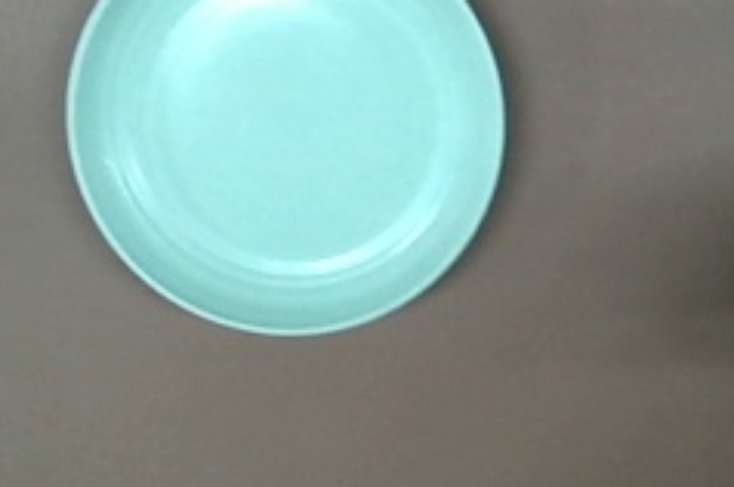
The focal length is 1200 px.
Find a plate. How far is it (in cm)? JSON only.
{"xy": [285, 81], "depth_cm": 55.8}
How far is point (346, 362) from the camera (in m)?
0.588
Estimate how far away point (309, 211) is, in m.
0.568
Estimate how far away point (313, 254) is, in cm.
57.1
